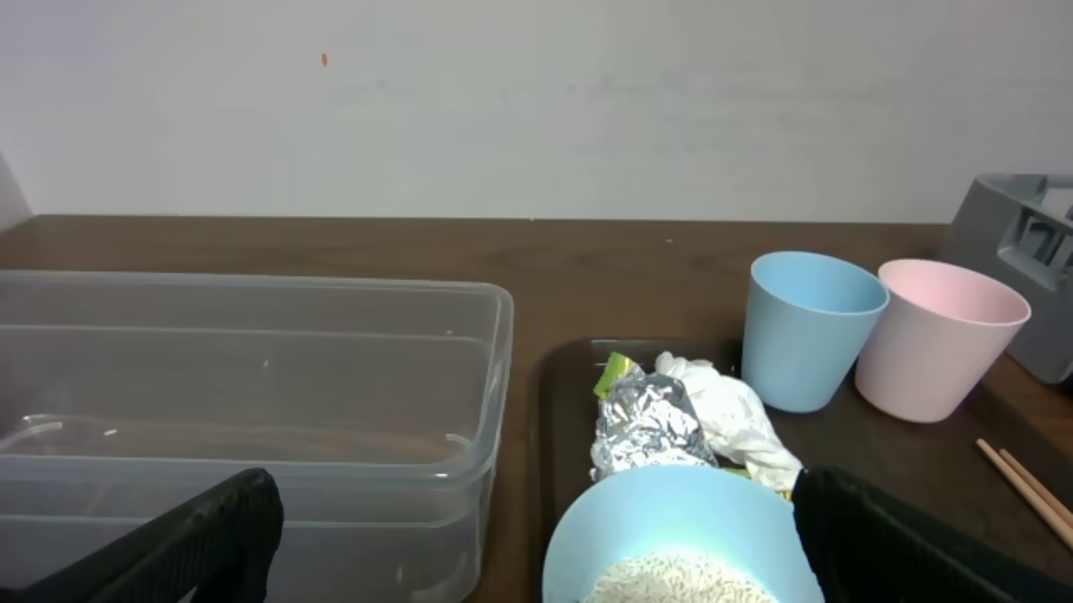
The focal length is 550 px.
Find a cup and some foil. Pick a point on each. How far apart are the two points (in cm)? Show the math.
Cup: at (829, 287), depth ≈ 34.6 cm
Foil: at (649, 434), depth ≈ 29.4 cm
Difference in the image plane ≈ 14.9 cm
Depth difference = 34.6 − 29.4 = 5.2 cm
Straight-line distance = √(difference in the image plane² + depth difference²) = √(14.9² + 5.2²) = 15.8 cm
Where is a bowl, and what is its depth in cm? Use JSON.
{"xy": [664, 508], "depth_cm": 24.8}
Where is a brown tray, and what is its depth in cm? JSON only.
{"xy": [922, 461], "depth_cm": 31.5}
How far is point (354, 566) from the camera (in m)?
0.218
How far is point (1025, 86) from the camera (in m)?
0.546
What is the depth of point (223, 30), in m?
0.525
